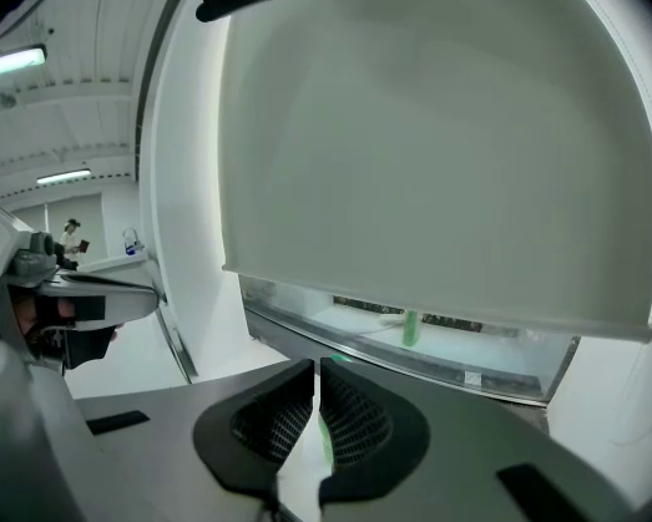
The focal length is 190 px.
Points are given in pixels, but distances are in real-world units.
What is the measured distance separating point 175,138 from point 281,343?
2.278 feet

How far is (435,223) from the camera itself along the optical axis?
0.583 ft

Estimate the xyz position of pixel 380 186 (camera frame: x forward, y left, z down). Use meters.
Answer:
(0.207, -0.064, -0.086)

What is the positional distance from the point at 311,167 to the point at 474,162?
0.209 metres

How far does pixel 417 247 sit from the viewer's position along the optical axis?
0.194 m

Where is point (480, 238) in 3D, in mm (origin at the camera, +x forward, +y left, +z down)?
(153, -147, -22)

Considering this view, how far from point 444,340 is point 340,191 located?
51.0 cm

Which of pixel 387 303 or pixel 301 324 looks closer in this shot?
pixel 387 303

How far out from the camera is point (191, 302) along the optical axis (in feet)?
1.497

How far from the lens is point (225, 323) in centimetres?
53.7

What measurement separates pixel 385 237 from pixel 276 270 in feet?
0.755

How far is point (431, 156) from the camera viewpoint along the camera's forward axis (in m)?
0.166

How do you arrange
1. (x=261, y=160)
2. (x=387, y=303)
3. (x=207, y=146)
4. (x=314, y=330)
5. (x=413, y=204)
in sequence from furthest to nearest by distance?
(x=314, y=330) > (x=207, y=146) > (x=261, y=160) > (x=387, y=303) > (x=413, y=204)

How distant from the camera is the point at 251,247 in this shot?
41.4 centimetres

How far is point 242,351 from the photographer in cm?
57.9

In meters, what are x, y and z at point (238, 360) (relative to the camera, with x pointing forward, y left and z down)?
(0.541, 0.286, 0.332)

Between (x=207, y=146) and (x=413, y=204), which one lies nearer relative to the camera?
(x=413, y=204)

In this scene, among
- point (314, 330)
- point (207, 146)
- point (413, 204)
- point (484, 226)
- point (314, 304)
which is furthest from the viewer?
point (314, 304)

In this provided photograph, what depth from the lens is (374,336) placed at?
548 millimetres

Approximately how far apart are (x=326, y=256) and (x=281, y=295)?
0.606m

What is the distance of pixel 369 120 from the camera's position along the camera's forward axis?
19.6cm

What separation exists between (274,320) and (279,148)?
610 mm
